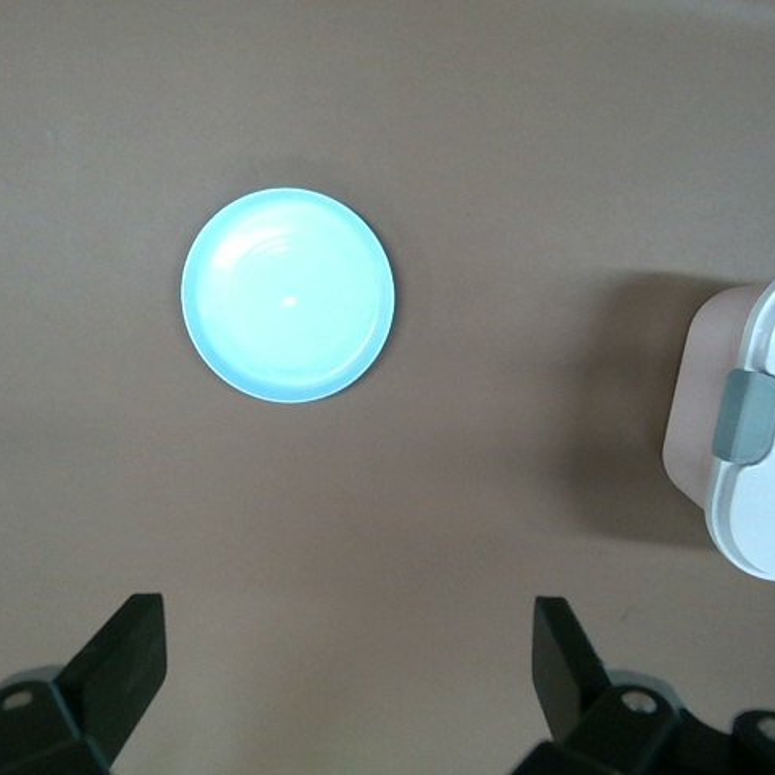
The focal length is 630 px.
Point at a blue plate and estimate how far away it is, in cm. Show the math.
Position in the image: (288, 278)
Endpoints: (181, 295), (394, 295)
Apparent size = 394 - 181 = 213 px
Real size ≈ 18.6 cm
Distance = focal length · real size / apparent size = 630 · 18.6 / 213 = 55.0 cm
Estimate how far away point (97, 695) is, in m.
0.12
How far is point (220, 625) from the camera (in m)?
0.62
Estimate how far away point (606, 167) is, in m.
0.55
